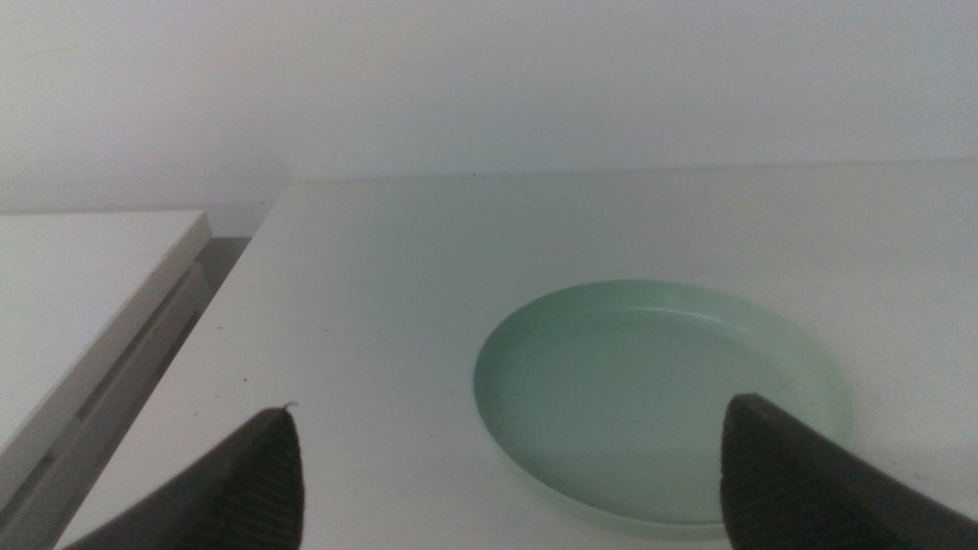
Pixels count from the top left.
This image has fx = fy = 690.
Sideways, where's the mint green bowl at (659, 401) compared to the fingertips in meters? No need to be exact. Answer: 0.09 to the right
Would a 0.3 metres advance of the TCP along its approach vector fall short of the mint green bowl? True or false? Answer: False.
